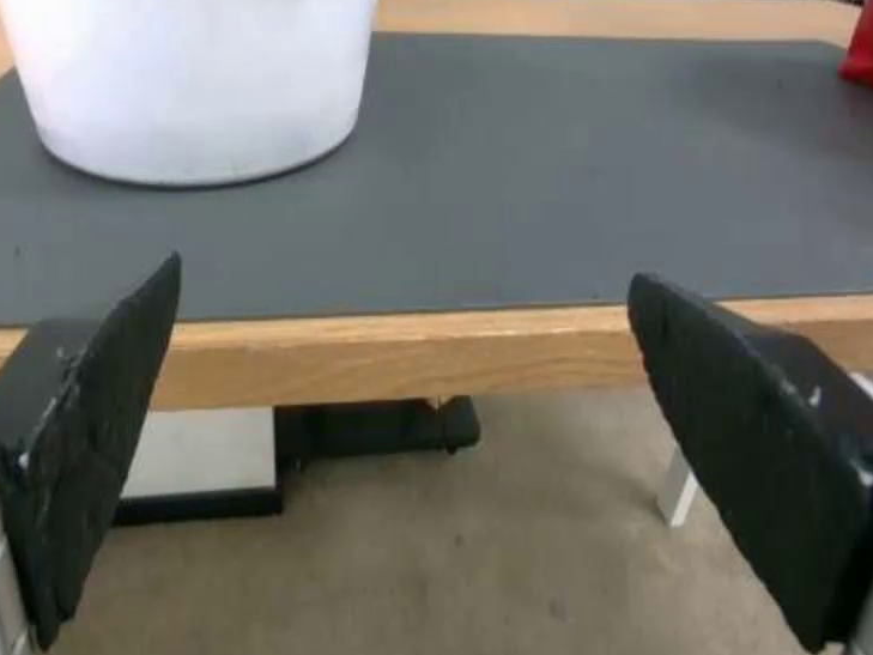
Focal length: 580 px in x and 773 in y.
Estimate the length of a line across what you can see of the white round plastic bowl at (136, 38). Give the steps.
Actual span: about 18.5 cm
Opposite edges: (8, 38), (369, 38)
Span in pixels = 369 - 8 = 361 px
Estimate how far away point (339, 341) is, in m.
0.222
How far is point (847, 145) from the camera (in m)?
0.408
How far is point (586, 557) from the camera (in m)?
1.118
